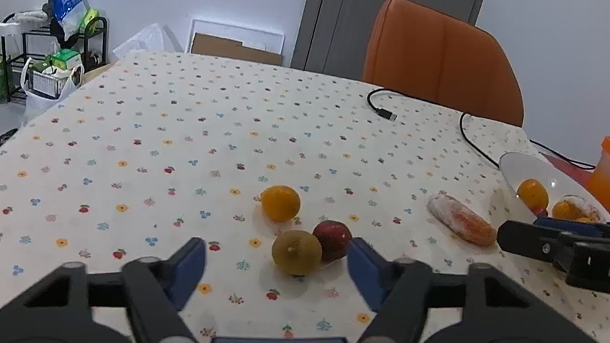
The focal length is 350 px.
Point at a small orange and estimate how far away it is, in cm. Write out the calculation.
Position in the image: (281, 201)
Endpoints: (261, 203), (300, 203)
Size in pixels = 300 - 261 = 39 px
Real size ≈ 2.6 cm
Distance = focal length × real size / size in pixels = 350 × 2.6 / 39 = 23.3 cm
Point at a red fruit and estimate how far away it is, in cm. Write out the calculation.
Position in the image: (332, 234)
Endpoints: (327, 220), (340, 258)
Size in pixels = √((340 - 327)² + (258 - 220)²) = 40 px
Real size ≈ 2.4 cm
Distance = focal length × real size / size in pixels = 350 × 2.4 / 40 = 21.0 cm
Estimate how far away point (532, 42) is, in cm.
107.8
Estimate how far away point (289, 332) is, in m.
0.162
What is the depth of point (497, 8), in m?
1.323
